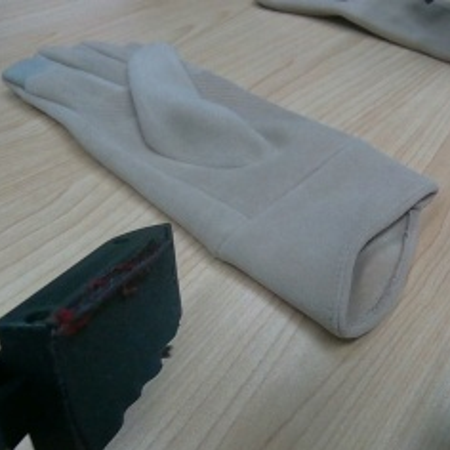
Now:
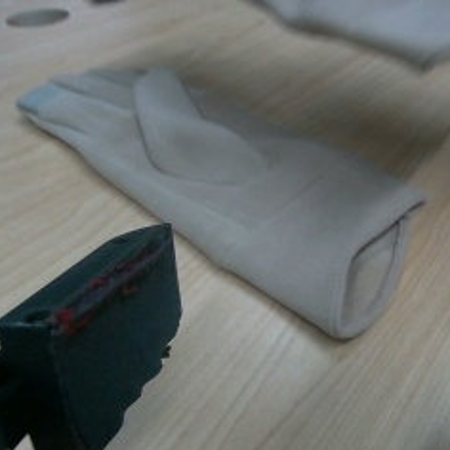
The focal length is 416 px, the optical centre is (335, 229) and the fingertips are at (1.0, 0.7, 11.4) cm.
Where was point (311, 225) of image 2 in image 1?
[315, 214]
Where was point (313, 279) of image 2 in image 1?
[316, 273]
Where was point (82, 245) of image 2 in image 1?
[69, 229]
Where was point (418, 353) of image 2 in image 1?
[428, 355]
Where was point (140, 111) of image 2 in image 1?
[134, 87]
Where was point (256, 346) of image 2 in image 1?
[254, 343]
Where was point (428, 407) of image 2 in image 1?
[438, 415]
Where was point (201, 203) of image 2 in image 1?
[197, 187]
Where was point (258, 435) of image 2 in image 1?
[254, 443]
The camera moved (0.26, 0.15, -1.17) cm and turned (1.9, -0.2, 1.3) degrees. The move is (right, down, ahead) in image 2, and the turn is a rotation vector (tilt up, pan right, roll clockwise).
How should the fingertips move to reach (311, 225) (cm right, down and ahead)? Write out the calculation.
Match in image 1: (315, 214)
Lens distortion: small
Without the rotation = (315, 214) rotated by (-1.9, 0.2, -1.3) degrees = (316, 228)
Parallax in x = 316 − 311 = 5 px, too small to triangulate
Depth by eye ≈ 18.4 cm
Right of the camera = (x − centre x) × depth / focal length = (311 − 335) × 18.4 / 416 = -1.1 cm
Down from the camera = (y − centre y) × depth / focal length = (225 − 229) × 18.4 / 416 = -0.2 cm
Offset = (right, down, depth) − fingertips = (-1.1, -0.2, 18.4) − (1.0, 0.7, 11.4) = (-2.1, -0.9, 7.0) cm
If I closed now, would that point be between the fingertips? no
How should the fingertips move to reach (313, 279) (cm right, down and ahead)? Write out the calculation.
Match in image 1: (316, 273)
Lens distortion: small
Without the rotation = (316, 273) rotated by (-1.9, 0.2, -1.3) degrees = (319, 287)
Parallax in y = 287 − 279 = 8 px, too small to triangulate
Depth by eye ≈ 16.0 cm
Right of the camera = (x − centre x) × depth / focal length = (313 − 335) × 16.0 / 416 = -0.8 cm
Down from the camera = (y − centre y) × depth / focal length = (279 − 229) × 16.0 / 416 = 1.9 cm
Offset = (right, down, depth) − fingertips = (-0.8, 1.9, 16.0) − (1.0, 0.7, 11.4) = (-1.8, 1.2, 4.6) cm
If I closed now, would that point be between the fingertips? no
